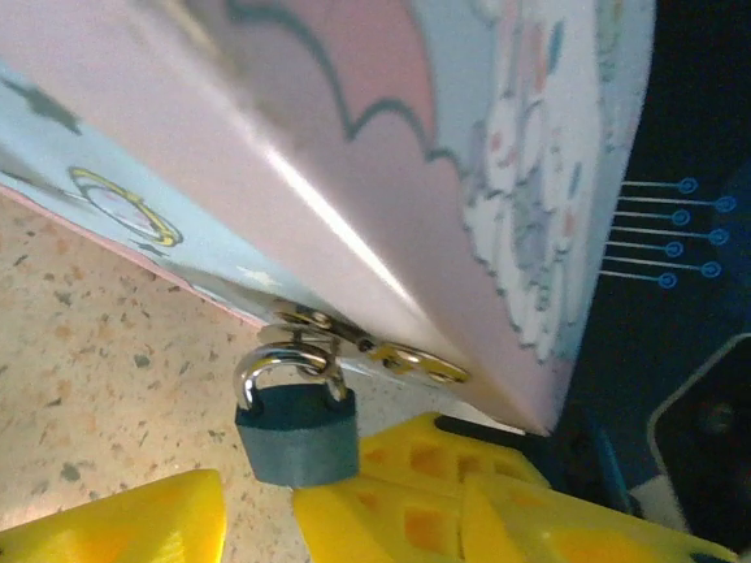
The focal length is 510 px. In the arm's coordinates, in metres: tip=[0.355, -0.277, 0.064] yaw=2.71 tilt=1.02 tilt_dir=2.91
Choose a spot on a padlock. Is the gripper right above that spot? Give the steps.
Padlock: pixel (299, 428)
Going straight down, the gripper lands at: (160, 422)
Offset right in the image ≈ -0.001 m
Offset up in the image ≈ 0.011 m
Image right, in the arm's axes = (cos(yaw), sin(yaw)) = (cos(2.71), sin(2.71)) = (-0.908, 0.418)
Image up, in the arm's axes = (-sin(yaw), cos(yaw)) = (-0.418, -0.908)
Move = offset right × image right + offset up × image up = -0.001 × (-0.908, 0.418) + 0.011 × (-0.418, -0.908) = (-0.004, -0.010) m
Target = tip + move = (0.355, -0.277) + (-0.004, -0.010) = (0.351, -0.287) m
Distance to move = √((-0.004)² + (-0.010)²) = 0.011 m
Lined up (within 0.02 m)? 0.011 < 0.02, so yes
